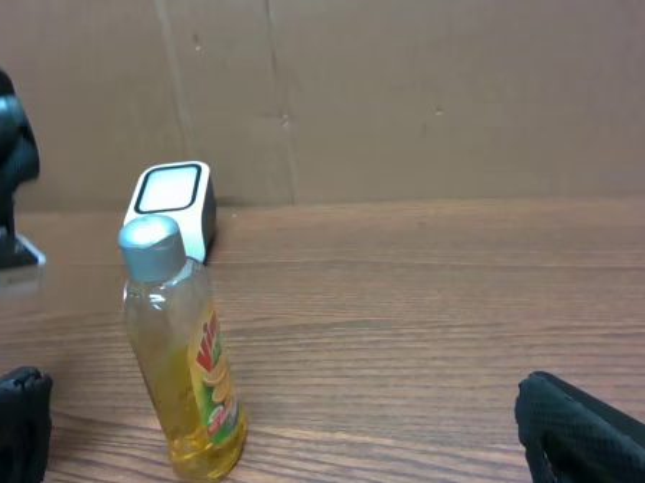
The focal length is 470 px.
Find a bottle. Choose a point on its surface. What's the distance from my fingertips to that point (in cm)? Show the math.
Where the fingertips would meet: pixel (294, 393), depth ≈ 9.5 cm
Bottle: pixel (170, 309), depth ≈ 24.1 cm
Ahead = object depth - fingertip depth = 24.1 - 9.5 = 14.6 cm
Right of the fingertips ≈ -6.4 cm
Down from the fingertips ≈ 1.1 cm
Total distance = √(ahead² + right² + down²) = √(14.6² + (-6.4)² + 1.1²) = 16.0 cm
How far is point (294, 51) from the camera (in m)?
0.57
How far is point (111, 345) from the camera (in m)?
0.42
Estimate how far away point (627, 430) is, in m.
0.07
